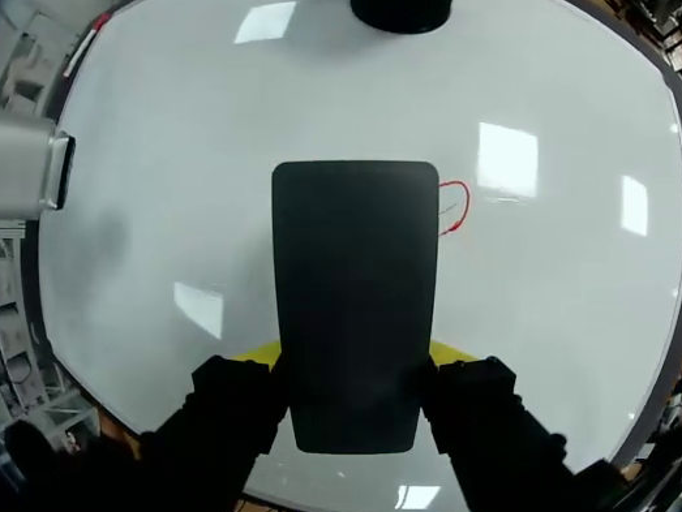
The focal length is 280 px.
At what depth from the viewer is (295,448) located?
187mm

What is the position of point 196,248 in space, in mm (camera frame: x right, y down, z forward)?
(-107, -5, 183)

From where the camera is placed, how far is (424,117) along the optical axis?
15.5 centimetres

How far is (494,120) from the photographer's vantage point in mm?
148

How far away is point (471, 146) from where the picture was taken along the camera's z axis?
15.3 cm

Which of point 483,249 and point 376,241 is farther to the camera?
point 483,249

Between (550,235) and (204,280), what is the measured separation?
250mm

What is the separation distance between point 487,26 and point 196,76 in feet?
0.819

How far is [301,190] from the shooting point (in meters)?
0.075

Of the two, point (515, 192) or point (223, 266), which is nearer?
point (515, 192)

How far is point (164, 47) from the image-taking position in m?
0.177

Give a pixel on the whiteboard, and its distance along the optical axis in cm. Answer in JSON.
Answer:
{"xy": [176, 186], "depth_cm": 18.2}

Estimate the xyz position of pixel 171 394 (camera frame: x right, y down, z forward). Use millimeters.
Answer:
(-162, 134, 202)

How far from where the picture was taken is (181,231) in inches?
7.24

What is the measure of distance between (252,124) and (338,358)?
16.4 cm

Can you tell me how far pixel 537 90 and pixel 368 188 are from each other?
0.188 m

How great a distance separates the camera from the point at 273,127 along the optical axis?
0.169 m
